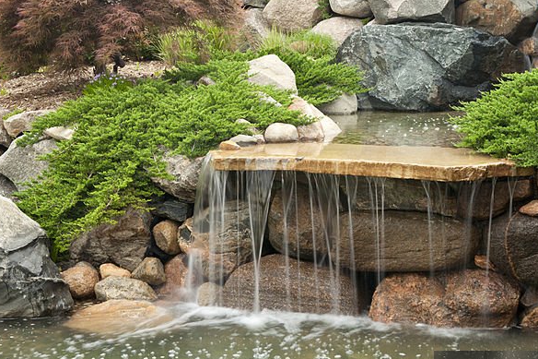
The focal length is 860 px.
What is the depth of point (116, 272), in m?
9.523
